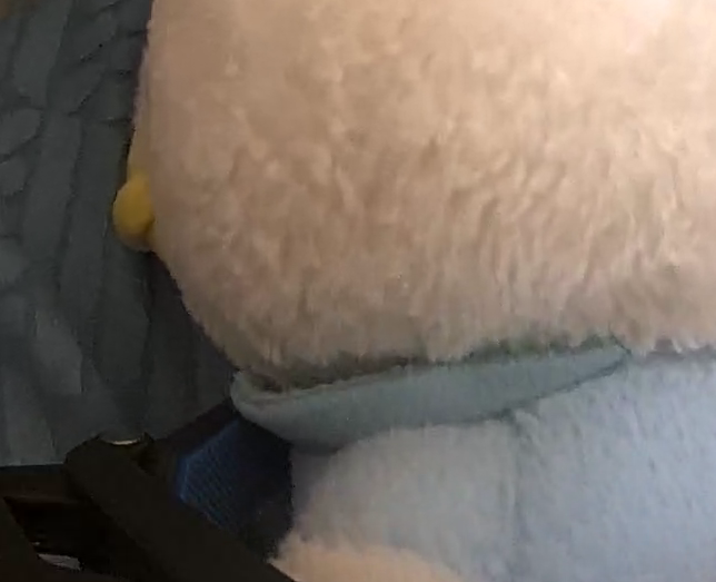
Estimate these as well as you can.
**how far is the spot at pixel [547, 220] from the spot at pixel [415, 431] in real life**
approximately 1.2 inches

**For the log: distance between the spot at pixel [76, 166] and the spot at pixel [588, 85]?**
approximately 4.8 inches

**From the camera, how far is the spot at pixel [186, 23]?**
approximately 4.3 inches

